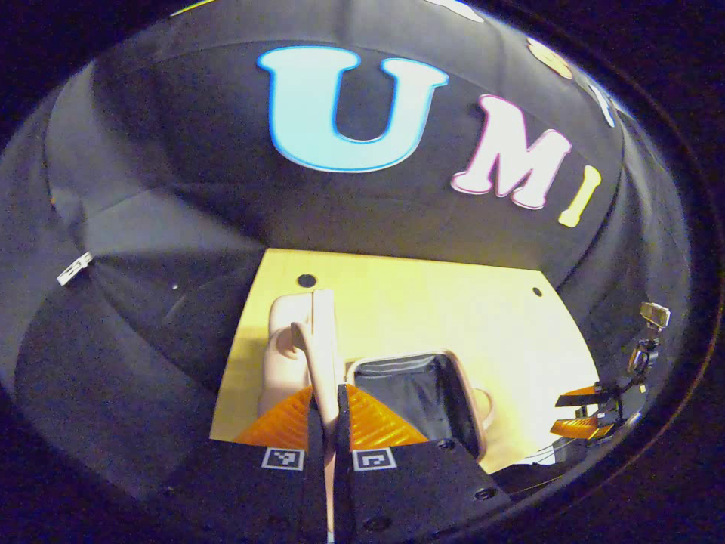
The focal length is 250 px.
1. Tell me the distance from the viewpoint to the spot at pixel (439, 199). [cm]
About 52.5 cm
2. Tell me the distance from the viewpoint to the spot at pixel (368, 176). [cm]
About 46.9 cm
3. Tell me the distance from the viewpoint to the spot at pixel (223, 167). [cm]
About 39.1 cm
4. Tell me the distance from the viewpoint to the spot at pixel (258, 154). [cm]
About 38.4 cm
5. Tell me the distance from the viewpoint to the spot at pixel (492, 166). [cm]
About 44.3 cm
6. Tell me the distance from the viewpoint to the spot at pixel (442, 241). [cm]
About 64.2 cm
